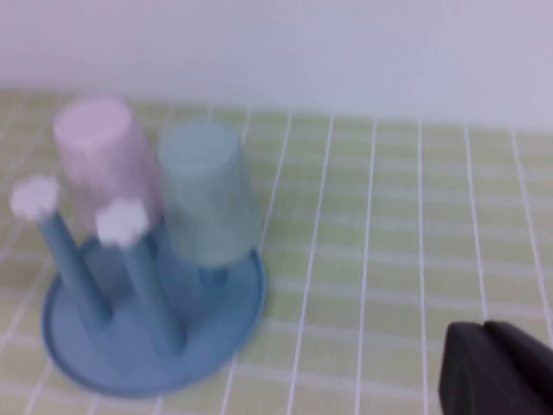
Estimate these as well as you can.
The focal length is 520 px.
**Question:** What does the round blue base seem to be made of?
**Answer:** Plastic, it seems

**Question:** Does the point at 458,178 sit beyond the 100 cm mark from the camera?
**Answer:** no

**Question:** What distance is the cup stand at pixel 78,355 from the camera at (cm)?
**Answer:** I'd estimate 42.0 cm.

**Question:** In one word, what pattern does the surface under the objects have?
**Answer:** Grid

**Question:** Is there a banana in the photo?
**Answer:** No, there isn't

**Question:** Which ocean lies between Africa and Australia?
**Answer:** The Indian Ocean lies between Africa and Australia.

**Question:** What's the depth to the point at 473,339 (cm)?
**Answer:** 10.3 cm or so.

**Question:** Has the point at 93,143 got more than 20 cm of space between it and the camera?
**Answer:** yes

